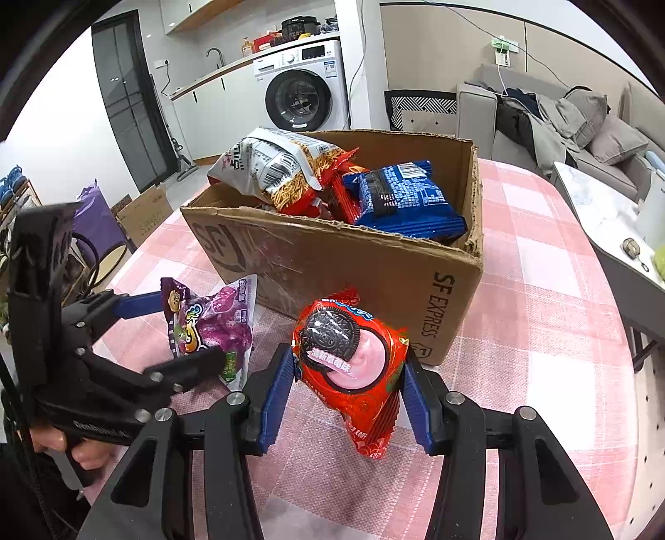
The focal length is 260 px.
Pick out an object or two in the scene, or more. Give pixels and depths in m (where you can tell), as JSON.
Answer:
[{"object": "cardboard SF box", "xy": [353, 266], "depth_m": 0.116}, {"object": "grey noodle-snack bag", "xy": [270, 165], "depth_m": 0.143}, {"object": "red cookie pack", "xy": [349, 357], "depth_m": 0.098}, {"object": "purple candy pack", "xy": [216, 320], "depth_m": 0.151}, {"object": "blue pack", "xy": [403, 199], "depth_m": 0.132}, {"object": "sofa", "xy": [601, 170]}]

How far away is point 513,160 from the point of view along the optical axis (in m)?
1.109

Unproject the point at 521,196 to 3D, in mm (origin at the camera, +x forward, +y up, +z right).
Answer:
(290, 132, 261)

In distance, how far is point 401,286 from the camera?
0.112 meters

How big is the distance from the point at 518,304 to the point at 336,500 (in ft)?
0.654

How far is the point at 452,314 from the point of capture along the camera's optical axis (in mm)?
111

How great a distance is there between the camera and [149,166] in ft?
5.788

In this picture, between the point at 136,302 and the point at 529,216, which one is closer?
the point at 136,302

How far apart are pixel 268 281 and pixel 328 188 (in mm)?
78

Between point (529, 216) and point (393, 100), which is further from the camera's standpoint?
point (393, 100)

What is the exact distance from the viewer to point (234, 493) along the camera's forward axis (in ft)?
0.128

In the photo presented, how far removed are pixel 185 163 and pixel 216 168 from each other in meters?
2.919

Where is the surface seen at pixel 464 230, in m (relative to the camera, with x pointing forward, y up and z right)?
(0.131, 0.032, 0.069)

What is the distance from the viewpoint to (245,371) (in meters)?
0.162

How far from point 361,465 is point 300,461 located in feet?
0.123

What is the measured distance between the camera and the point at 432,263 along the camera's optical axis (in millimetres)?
94

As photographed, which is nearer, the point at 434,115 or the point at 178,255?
the point at 178,255

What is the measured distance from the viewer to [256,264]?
0.158 m
